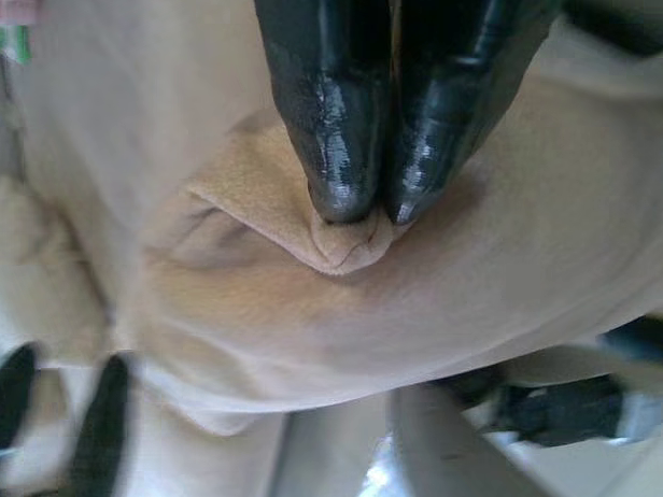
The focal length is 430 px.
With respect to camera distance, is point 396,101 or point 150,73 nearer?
point 396,101

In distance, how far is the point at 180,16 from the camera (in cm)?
38.0

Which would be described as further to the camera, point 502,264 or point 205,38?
point 205,38

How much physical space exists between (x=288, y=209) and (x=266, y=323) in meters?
0.04

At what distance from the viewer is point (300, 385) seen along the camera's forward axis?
5.88 inches

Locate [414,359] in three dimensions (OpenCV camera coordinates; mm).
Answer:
(25, 33, 127)

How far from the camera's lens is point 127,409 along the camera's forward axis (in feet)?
0.67

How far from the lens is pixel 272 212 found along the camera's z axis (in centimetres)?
9.4

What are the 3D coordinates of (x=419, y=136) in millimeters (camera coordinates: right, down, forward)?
(13, -17, 64)

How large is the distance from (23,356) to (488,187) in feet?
0.75

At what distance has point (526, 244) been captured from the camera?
111 mm

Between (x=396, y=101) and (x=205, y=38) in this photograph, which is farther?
(x=205, y=38)

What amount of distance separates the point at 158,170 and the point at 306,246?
0.42 metres

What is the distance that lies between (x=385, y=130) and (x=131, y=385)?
0.638 ft

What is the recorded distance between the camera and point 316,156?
6.7 centimetres

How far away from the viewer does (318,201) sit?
0.258 ft

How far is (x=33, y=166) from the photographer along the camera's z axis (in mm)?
818
